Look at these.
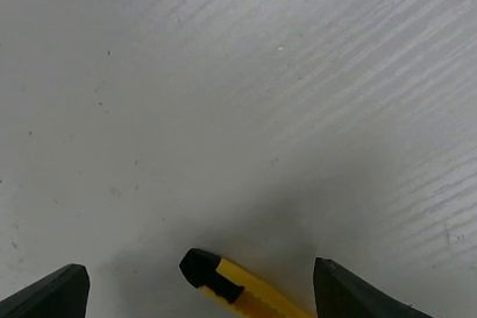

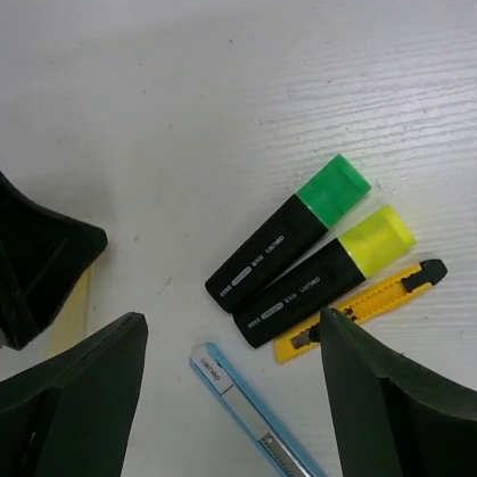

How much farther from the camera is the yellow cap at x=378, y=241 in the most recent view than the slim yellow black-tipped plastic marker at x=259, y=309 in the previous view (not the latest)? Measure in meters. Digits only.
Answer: 0.076
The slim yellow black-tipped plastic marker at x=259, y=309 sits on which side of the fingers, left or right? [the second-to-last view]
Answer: right
